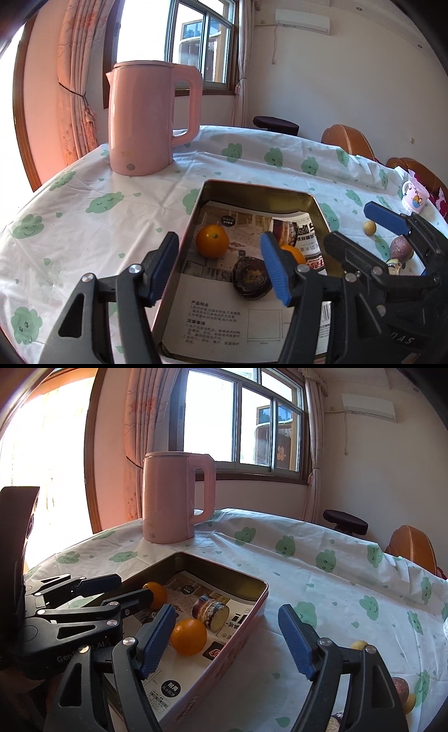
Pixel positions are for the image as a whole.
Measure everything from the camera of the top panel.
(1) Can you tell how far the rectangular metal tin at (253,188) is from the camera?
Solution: About 21.8 centimetres from the camera.
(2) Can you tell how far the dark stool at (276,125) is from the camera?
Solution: About 183.0 centimetres from the camera.
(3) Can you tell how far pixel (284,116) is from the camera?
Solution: About 219.7 centimetres from the camera.
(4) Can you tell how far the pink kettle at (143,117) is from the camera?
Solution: About 25.8 centimetres from the camera.
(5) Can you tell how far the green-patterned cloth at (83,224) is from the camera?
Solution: About 18.1 centimetres from the camera.
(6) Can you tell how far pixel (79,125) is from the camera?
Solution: About 55.6 centimetres from the camera.
